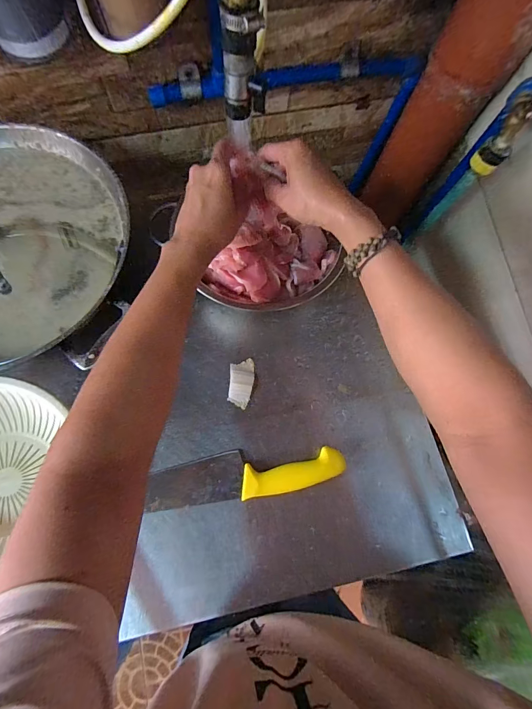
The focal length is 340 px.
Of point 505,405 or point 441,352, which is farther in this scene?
point 441,352

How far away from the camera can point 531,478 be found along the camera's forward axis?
213 millimetres

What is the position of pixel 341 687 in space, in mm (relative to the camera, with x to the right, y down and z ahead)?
(51, 229, 228)

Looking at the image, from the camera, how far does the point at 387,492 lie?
428mm

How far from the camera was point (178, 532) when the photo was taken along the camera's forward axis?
1.299ft

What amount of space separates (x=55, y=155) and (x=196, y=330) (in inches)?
12.44

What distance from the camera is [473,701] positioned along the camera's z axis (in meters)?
0.188

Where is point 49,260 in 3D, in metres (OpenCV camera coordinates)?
(-0.286, -0.123, 0.441)

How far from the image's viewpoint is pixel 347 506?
41.5 cm

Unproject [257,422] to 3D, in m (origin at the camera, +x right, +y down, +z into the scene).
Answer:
(-0.012, 0.091, 0.444)

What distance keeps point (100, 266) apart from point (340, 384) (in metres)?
0.357

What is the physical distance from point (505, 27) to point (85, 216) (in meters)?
0.554

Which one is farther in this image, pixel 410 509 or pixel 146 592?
pixel 410 509

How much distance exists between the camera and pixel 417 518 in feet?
1.375

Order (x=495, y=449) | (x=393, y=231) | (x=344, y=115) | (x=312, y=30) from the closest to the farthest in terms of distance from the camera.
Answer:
(x=495, y=449) → (x=393, y=231) → (x=312, y=30) → (x=344, y=115)

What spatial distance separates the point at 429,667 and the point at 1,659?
0.248m

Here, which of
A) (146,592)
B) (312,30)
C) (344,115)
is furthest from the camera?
(344,115)

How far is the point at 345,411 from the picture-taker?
0.456 meters

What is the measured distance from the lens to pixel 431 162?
0.611 m

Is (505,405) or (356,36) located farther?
(356,36)

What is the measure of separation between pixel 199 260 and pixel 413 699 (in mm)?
347

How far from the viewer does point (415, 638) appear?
536 mm

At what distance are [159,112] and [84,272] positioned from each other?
0.293m
